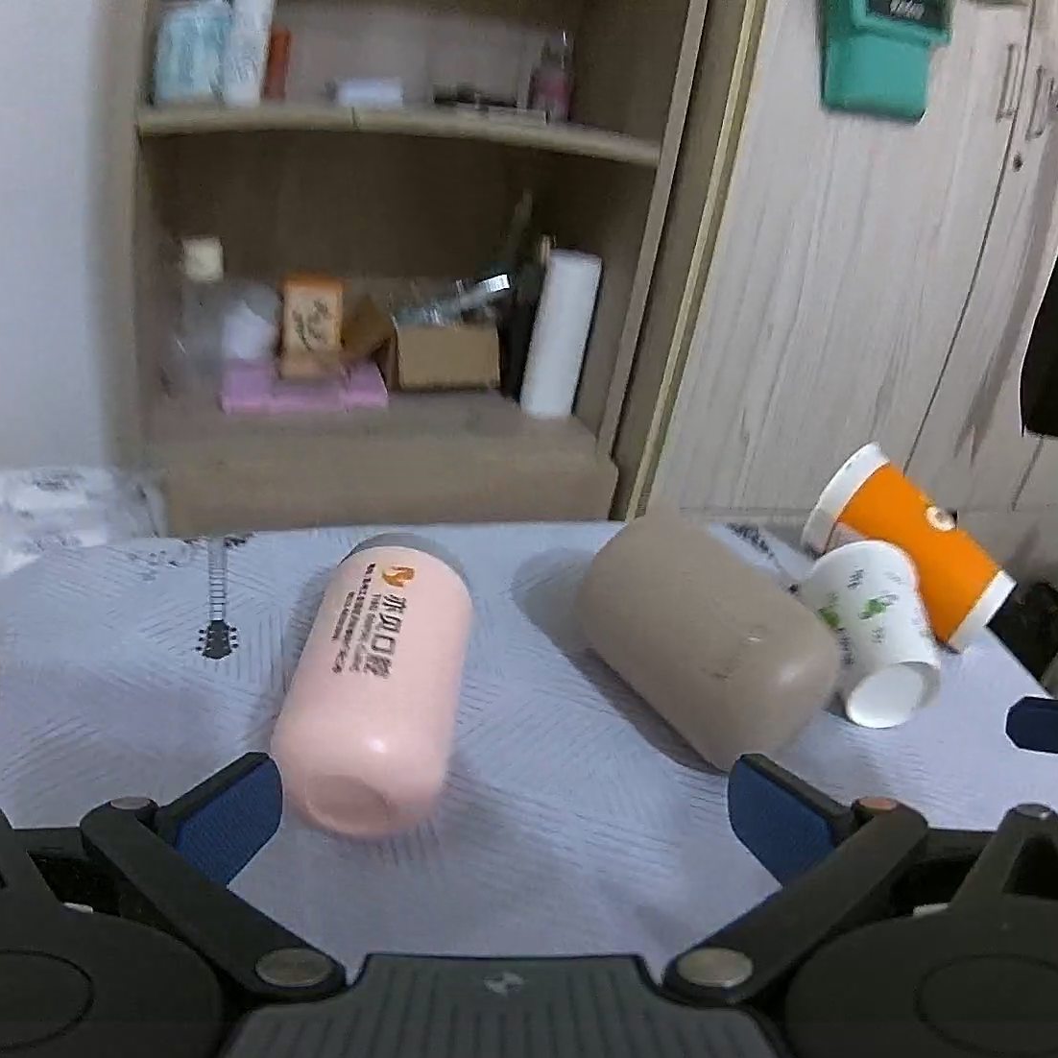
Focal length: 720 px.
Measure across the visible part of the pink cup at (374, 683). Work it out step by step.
Physical span ≈ 5.7 cm
Edges: (301, 656), (456, 713)
Apparent span = √((456 − 301)² + (713 − 656)²) = 165 px
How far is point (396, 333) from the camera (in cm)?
72.0
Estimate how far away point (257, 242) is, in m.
0.742
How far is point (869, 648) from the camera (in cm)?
31.2
